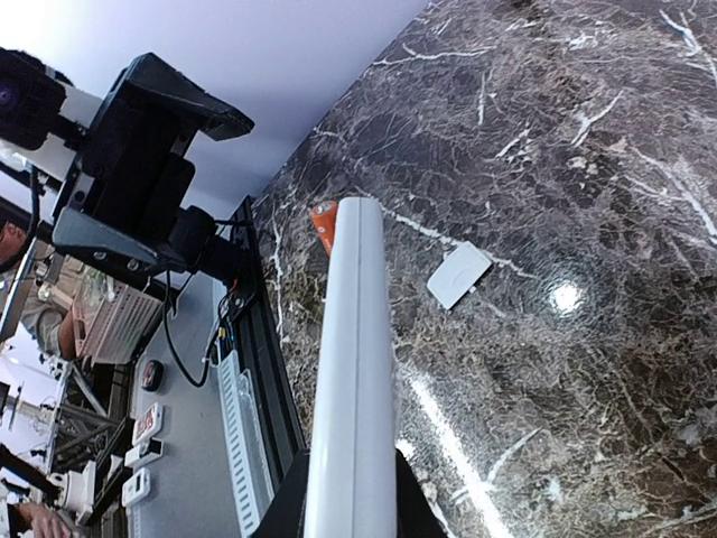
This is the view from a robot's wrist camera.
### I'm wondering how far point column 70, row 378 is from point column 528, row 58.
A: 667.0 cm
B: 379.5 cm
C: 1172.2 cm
B: 379.5 cm

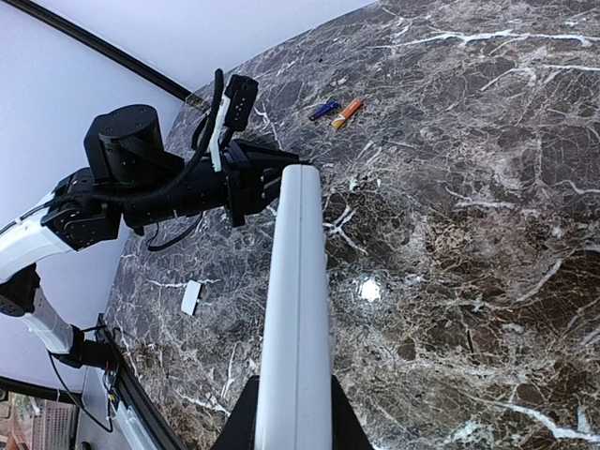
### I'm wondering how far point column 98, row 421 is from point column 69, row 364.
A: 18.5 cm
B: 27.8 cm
A: 18.5 cm

